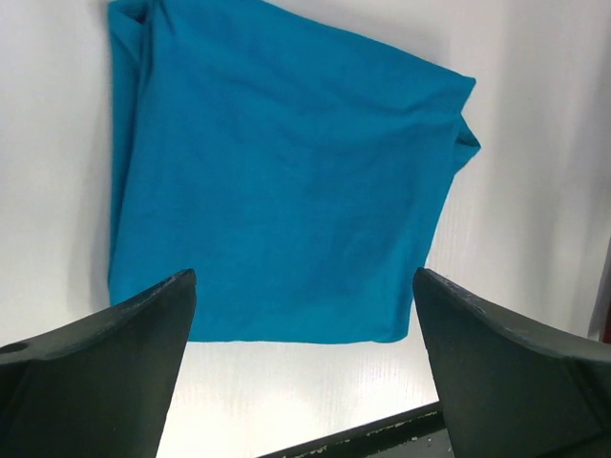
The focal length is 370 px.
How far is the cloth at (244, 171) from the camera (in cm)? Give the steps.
True size ≈ 24.3 cm
Edges: (114, 171), (455, 171)
Size in the image = 455 - 114 = 341 px
Depth = focal length * true size / size in the image = 370 * 24.3 / 341 = 26.4 cm
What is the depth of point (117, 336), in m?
0.088
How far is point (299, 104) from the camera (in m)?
0.236
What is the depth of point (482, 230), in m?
0.352
